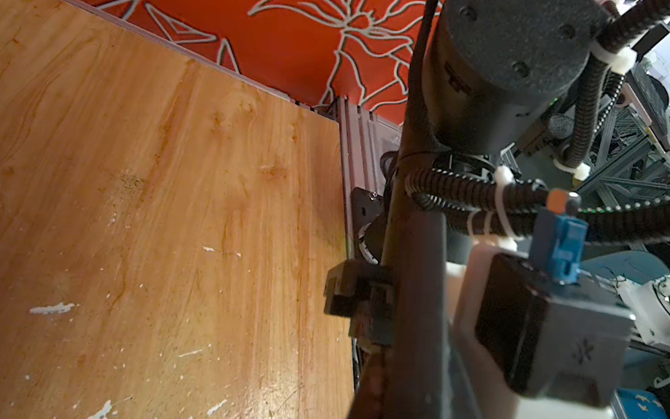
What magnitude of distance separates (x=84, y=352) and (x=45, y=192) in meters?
0.150

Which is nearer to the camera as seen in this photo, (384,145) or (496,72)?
(496,72)

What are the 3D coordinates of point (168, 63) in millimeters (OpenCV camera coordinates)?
(-232, -200, 623)

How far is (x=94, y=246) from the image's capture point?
1.486 ft

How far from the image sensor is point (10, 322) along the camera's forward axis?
1.288 ft

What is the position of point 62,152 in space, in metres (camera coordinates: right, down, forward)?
(-0.275, -0.060, 0.482)

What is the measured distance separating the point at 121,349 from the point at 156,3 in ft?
1.608

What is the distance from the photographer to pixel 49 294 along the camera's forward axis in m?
0.415

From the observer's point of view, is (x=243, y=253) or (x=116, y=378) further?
(x=243, y=253)

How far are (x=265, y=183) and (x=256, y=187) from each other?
0.018 meters

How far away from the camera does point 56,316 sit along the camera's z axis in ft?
1.344

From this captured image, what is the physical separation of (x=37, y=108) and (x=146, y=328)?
0.829 ft

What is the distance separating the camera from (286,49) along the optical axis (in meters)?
0.739

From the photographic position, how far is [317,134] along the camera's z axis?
720 mm

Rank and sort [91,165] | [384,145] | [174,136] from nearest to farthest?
[91,165], [174,136], [384,145]

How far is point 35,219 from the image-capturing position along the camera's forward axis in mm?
438

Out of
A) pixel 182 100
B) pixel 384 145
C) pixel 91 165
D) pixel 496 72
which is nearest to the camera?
pixel 496 72

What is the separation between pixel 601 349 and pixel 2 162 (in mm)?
513

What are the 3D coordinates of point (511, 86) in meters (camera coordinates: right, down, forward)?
(0.070, -0.045, 0.153)

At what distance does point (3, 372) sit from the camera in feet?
1.237

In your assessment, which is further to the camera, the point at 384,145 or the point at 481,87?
the point at 384,145

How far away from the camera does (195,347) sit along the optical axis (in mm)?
453

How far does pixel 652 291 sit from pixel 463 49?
3.668 feet
